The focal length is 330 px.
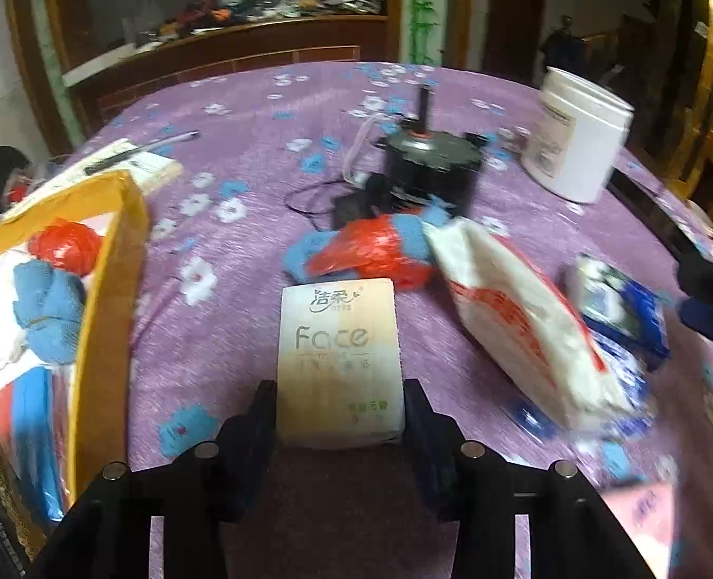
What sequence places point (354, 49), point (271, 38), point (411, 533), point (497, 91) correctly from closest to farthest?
point (411, 533)
point (497, 91)
point (271, 38)
point (354, 49)

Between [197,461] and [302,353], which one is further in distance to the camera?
[302,353]

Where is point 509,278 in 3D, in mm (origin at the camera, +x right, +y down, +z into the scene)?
(56, -4, 111)

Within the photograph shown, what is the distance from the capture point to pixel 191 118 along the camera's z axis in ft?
1.11

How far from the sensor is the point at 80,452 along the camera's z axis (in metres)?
0.07

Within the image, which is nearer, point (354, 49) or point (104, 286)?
point (104, 286)

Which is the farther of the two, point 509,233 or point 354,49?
point 354,49

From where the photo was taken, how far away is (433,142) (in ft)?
0.56

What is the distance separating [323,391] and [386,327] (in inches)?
1.14

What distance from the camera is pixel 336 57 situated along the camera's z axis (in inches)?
34.44

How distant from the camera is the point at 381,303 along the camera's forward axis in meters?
0.11

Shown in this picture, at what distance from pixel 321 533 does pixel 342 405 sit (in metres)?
0.06

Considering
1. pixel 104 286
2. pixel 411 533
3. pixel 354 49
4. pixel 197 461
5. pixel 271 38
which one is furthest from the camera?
pixel 354 49

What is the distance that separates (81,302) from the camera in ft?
0.40

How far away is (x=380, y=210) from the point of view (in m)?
0.18

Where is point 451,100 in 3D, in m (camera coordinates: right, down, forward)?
(0.137, -0.267, 0.391)

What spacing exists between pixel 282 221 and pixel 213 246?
0.05 meters

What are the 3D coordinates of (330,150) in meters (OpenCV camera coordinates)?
(-0.021, -0.119, 0.262)

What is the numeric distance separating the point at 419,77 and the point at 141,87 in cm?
98.2

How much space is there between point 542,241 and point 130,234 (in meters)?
0.26

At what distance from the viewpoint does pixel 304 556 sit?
0.09 metres

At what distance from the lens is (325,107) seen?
334 mm

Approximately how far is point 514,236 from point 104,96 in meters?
1.37
